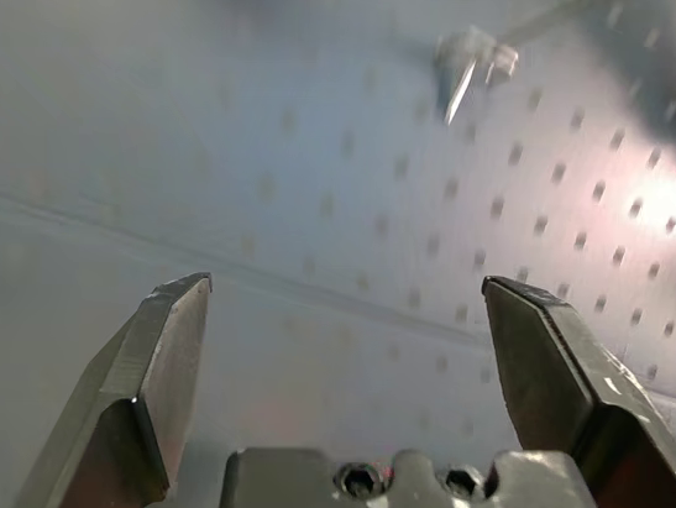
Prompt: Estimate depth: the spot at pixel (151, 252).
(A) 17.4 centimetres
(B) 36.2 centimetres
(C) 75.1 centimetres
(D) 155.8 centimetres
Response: (A)

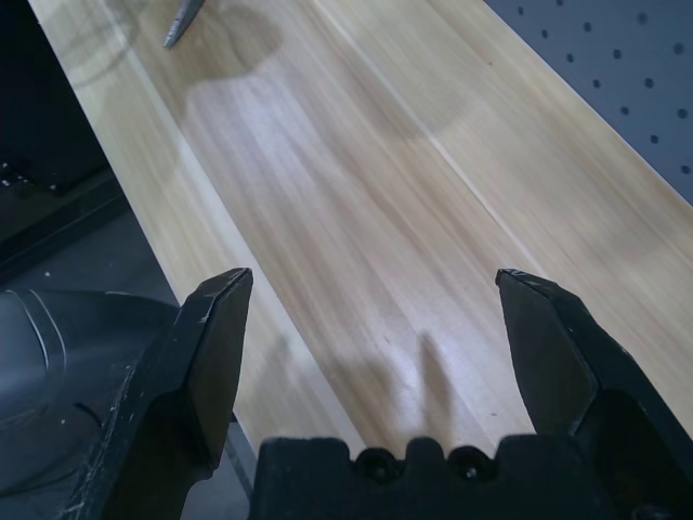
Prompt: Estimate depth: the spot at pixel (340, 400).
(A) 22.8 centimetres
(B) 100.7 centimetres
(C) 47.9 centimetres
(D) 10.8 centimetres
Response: (A)

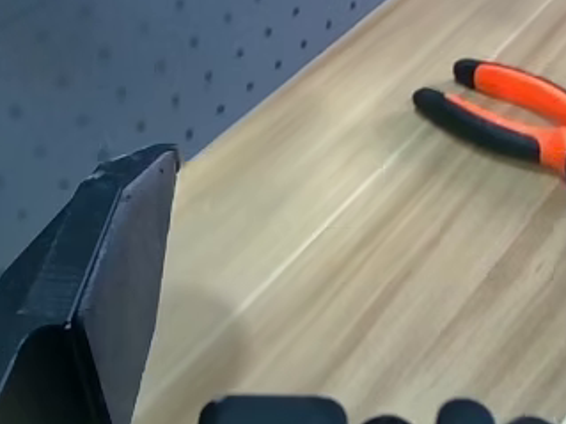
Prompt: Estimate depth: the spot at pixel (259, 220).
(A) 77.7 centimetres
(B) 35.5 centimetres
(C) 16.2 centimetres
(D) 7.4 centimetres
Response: (B)

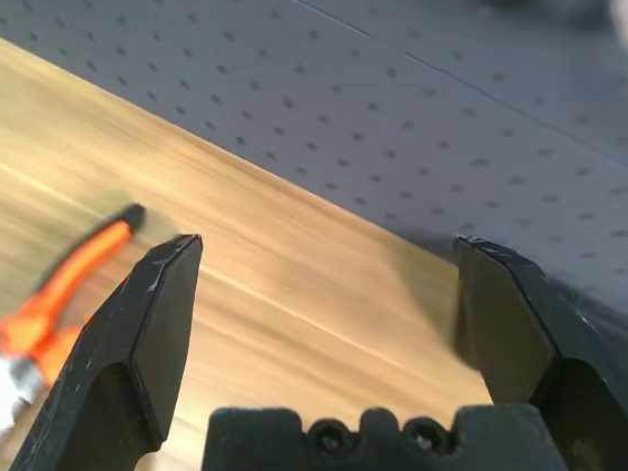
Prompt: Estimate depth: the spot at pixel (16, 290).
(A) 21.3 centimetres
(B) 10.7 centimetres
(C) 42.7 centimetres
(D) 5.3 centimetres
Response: (A)

